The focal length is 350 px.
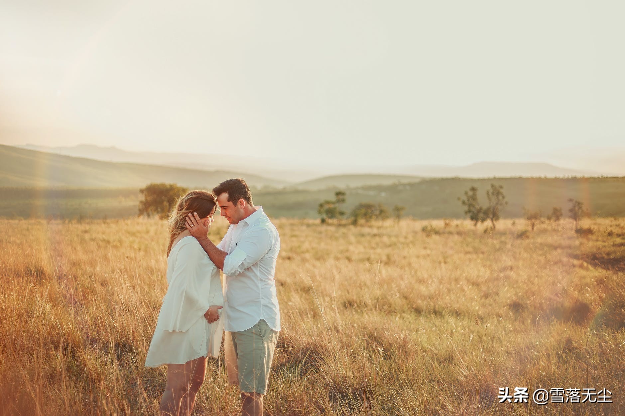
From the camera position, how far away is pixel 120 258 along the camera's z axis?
7.99 metres

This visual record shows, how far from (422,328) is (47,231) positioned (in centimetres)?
964

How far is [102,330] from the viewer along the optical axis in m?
4.36

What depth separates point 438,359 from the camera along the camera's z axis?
4.39 m

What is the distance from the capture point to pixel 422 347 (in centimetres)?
471

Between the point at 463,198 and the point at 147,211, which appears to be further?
the point at 463,198

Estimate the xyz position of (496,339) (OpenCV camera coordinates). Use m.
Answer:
(2.60, 1.85, 5.01)

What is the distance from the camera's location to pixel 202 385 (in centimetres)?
342

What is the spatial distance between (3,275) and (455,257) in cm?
1219

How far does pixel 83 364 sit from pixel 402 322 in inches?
170

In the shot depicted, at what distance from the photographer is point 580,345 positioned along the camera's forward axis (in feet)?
15.2

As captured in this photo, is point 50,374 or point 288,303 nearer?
point 50,374

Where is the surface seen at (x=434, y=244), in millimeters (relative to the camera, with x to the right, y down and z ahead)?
(5534, 1671, 16078)

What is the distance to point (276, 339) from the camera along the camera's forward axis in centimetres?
307

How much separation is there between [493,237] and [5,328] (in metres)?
19.2

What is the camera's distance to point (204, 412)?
3.16 metres

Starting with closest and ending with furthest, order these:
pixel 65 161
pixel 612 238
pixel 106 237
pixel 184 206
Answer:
1. pixel 184 206
2. pixel 612 238
3. pixel 106 237
4. pixel 65 161

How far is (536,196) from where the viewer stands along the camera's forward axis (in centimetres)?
6725

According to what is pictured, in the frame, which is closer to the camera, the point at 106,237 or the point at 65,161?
the point at 106,237

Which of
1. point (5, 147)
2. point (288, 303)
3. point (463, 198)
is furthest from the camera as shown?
point (463, 198)

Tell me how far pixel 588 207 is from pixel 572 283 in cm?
796

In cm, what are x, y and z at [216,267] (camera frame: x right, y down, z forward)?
(-77, 47, 285)

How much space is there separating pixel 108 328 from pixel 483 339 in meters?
4.81
